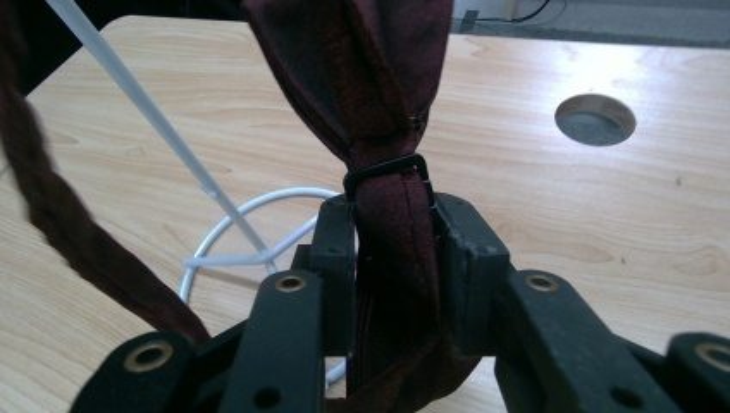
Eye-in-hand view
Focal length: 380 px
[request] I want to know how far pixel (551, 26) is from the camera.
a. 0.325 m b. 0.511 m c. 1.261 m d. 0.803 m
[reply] c
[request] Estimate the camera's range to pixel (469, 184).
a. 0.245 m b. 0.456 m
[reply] a
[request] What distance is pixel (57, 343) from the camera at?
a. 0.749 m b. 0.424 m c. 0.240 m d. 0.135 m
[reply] c
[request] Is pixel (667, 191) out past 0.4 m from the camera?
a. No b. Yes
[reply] a
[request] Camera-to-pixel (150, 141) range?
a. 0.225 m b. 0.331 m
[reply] b
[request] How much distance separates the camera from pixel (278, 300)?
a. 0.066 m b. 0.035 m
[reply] a
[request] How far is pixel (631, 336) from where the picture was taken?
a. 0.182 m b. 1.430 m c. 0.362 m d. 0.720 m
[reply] a
